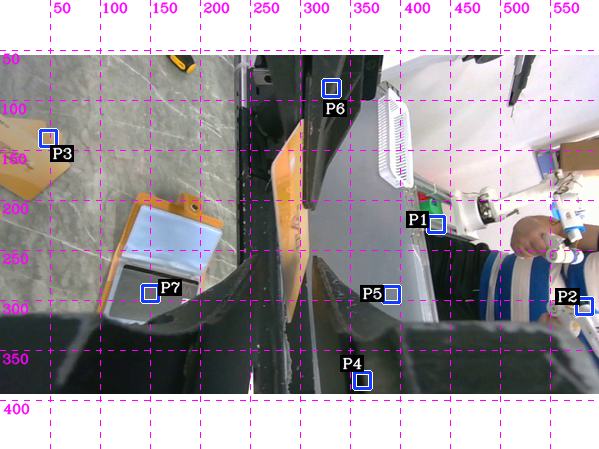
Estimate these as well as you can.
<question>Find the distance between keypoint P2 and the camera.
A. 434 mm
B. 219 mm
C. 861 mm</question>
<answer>C. 861 mm</answer>
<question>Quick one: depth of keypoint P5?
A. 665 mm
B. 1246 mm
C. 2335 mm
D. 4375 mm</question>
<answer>A. 665 mm</answer>
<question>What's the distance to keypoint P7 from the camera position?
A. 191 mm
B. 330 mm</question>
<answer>B. 330 mm</answer>
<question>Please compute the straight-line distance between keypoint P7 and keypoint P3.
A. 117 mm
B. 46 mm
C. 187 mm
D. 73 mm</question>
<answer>C. 187 mm</answer>
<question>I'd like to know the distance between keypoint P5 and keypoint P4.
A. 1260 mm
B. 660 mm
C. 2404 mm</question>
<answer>B. 660 mm</answer>
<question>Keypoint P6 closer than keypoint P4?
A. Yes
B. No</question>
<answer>B. No</answer>
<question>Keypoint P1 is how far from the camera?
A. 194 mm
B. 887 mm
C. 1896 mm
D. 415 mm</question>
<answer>B. 887 mm</answer>
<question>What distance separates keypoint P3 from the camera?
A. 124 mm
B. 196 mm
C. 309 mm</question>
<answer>C. 309 mm</answer>
